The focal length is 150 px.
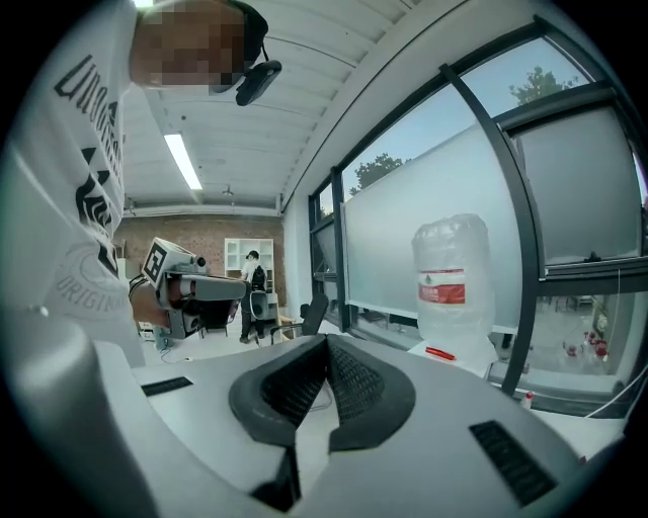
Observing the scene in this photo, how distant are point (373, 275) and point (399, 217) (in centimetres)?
61.7

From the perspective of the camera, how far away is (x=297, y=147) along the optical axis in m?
1.840

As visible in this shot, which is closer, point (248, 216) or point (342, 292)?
point (342, 292)

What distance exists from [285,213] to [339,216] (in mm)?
1923

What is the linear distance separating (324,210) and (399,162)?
151.2cm

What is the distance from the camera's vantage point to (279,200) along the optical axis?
3207mm

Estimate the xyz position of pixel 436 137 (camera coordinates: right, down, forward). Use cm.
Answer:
(78.8, -88.4, 77.3)

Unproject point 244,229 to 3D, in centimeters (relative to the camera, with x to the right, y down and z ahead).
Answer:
(-183.6, -70.1, 315.0)

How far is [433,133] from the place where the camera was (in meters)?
0.785

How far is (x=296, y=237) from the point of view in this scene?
8.740ft

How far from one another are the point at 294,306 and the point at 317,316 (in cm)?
181.6

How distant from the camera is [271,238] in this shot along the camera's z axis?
3.386 metres

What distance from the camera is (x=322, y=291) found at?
2615mm

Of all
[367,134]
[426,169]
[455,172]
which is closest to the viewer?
[455,172]

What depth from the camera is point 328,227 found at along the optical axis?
225.4 cm

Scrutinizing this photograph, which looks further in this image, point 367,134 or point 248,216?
point 248,216

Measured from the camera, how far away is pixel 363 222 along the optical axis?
157.2cm
